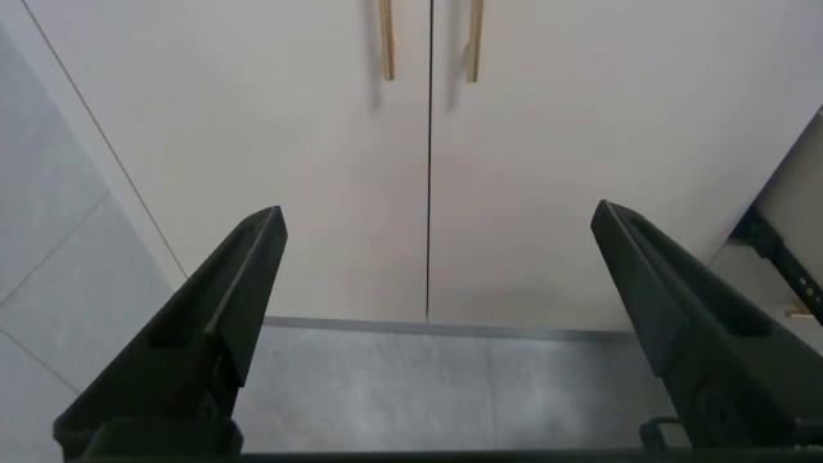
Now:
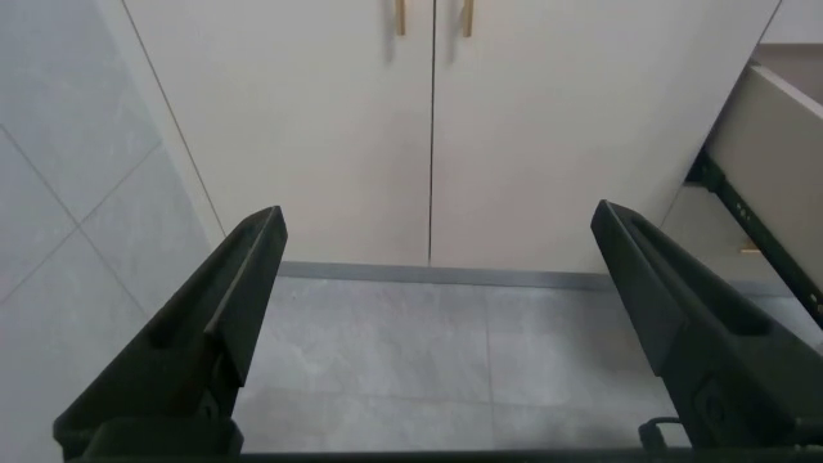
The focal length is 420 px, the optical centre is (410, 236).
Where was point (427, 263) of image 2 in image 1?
[425, 319]
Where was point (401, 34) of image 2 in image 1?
[390, 78]
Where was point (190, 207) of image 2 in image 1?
[150, 264]
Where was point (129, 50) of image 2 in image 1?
[56, 94]
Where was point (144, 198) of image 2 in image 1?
[85, 267]
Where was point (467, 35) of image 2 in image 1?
[472, 80]
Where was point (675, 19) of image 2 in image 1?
[735, 59]
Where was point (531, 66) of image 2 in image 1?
[551, 113]
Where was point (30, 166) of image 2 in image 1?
out of view
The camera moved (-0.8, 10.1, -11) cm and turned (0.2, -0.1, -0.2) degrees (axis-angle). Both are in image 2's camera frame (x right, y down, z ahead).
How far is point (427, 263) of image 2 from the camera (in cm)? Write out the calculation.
Same point in image 1: (425, 319)
Lens distortion: small
Without the rotation = (425, 319) rotated by (-0.2, 0.1, 0.2) degrees = (425, 321)
Shift in y = 321 - 263 = 58 px
Pixels from centre = 321 - 236 = 85 px
Depth = (focal length * move down - pixels from centre * move ahead) / shift = (420 * 10.1 - 85 * (-11)) / 58 = (4242 - (-935)) / 58 = 5177 / 58 = 89.3 cm
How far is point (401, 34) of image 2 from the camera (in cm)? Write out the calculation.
Same point in image 1: (390, 78)
Lens distortion: small
Without the rotation = (390, 78) rotated by (-0.2, 0.1, 0.2) degrees = (391, 80)
Shift in y = 80 - 34 = 46 px
Pixels from centre = 80 - 236 = -156 px
Depth = (focal length * move down - pixels from centre * move ahead) / shift = (420 * 10.1 - (-156) * (-11)) / 46 = (4242 - 1716) / 46 = 2526 / 46 = 54.9 cm
